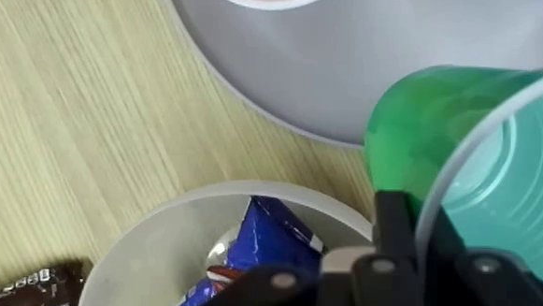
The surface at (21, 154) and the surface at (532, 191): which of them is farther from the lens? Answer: The surface at (21, 154).
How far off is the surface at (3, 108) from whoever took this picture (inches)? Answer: 17 in.
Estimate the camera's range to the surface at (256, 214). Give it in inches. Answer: 15 in.
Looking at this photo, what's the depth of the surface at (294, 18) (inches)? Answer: 15 in.
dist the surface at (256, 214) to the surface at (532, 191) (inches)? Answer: 7 in.
